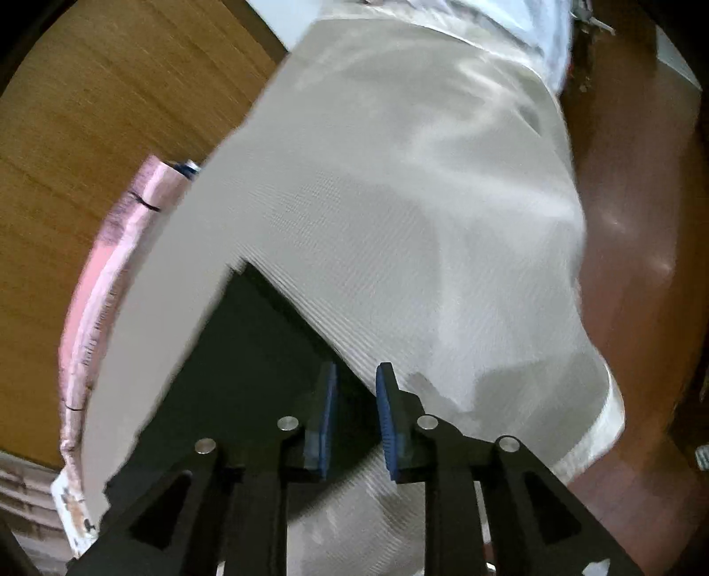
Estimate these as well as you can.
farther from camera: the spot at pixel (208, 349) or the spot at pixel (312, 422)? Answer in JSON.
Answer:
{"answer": "spot at pixel (208, 349)"}
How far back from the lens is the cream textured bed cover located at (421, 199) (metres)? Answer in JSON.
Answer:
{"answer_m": 0.187}
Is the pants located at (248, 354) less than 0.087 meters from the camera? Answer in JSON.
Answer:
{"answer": false}
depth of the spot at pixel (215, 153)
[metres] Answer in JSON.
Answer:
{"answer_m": 0.418}
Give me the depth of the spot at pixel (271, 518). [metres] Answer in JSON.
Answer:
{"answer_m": 0.041}
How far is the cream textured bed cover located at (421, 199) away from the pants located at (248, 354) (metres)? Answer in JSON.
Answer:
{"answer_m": 0.173}
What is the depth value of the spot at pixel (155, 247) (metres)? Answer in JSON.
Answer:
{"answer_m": 0.393}
